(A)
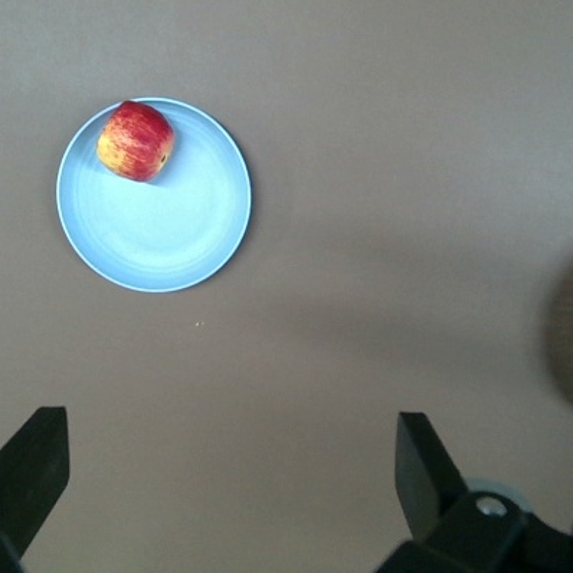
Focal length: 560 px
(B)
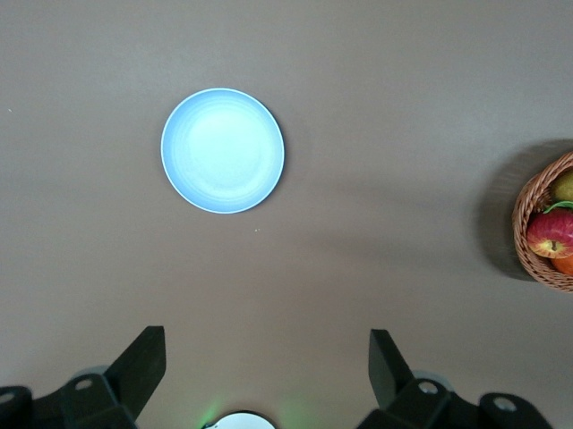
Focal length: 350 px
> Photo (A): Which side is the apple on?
left
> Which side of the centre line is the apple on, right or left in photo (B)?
right
